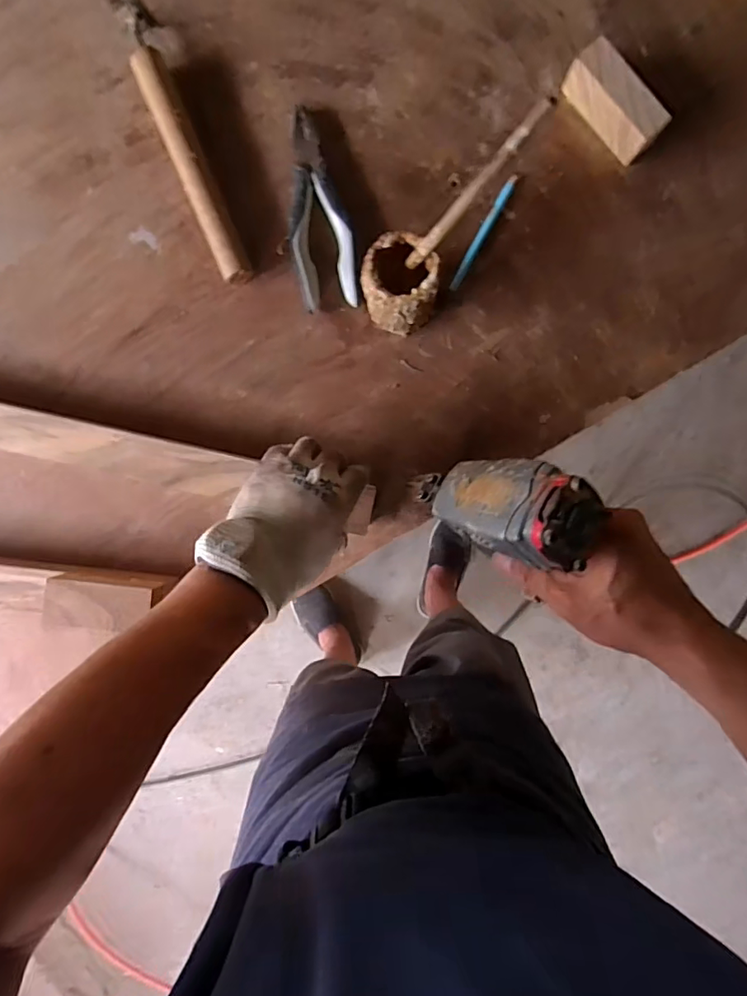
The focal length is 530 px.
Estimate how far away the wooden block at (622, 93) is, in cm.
50.9
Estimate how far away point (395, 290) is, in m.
0.467
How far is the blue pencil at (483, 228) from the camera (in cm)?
54.0
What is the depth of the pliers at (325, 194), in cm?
53.5
